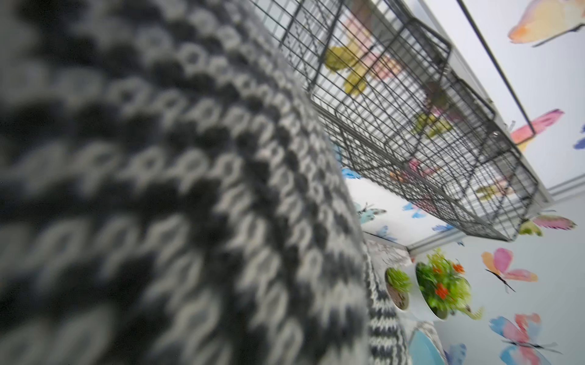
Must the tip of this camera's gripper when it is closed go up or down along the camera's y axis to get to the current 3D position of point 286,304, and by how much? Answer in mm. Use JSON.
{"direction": "up", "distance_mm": 27}

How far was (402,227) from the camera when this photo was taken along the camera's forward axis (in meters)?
0.72

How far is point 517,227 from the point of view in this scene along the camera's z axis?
0.59m

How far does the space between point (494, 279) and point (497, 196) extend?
239mm

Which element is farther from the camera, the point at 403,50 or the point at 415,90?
the point at 415,90

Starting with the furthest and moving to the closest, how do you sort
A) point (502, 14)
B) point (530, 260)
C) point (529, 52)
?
point (530, 260) → point (529, 52) → point (502, 14)

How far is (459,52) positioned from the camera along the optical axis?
251 millimetres

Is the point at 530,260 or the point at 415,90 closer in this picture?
the point at 415,90

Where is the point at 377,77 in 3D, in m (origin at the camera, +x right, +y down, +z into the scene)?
(0.113, -0.140, 0.282)

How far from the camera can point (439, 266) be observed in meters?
0.48

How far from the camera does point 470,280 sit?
0.66 metres

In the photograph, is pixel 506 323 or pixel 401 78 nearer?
pixel 401 78

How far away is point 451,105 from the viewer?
1.030 ft

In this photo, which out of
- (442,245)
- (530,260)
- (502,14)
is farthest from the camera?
(442,245)

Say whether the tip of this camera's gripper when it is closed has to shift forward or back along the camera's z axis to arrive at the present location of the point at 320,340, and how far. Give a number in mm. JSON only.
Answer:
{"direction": "back", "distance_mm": 50}

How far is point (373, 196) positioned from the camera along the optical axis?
0.56 m

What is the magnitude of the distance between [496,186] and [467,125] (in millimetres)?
308

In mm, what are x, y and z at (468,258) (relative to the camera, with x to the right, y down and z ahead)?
(571, 224, 673)

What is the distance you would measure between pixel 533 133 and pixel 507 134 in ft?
0.19

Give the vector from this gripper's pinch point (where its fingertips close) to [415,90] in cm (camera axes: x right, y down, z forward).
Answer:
(17.3, -18.0, 20.0)

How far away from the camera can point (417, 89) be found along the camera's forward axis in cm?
29.3

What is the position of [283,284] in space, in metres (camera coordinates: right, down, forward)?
(-0.003, 0.020, 0.044)

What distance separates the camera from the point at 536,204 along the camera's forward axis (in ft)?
1.86

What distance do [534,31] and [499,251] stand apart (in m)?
0.60

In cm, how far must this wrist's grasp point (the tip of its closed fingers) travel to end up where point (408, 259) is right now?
82.5

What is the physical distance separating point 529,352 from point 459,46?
739 millimetres

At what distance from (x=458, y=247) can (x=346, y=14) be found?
0.78m
